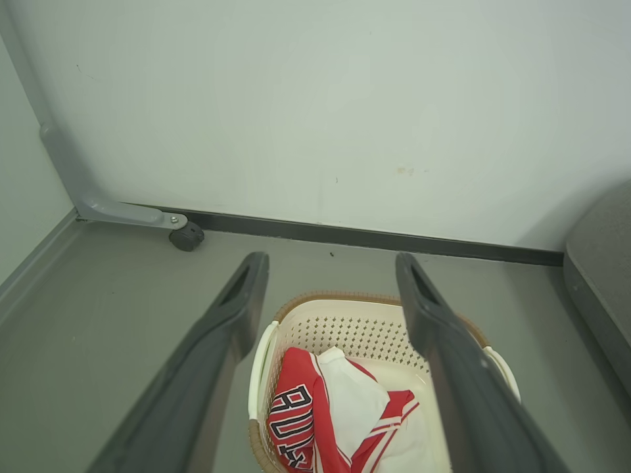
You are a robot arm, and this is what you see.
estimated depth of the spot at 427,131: 55 centimeters.
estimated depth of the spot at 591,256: 56 centimeters.
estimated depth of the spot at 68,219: 61 centimeters.
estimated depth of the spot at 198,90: 53 centimeters.
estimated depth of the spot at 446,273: 69 centimeters.
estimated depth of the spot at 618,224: 52 centimeters.
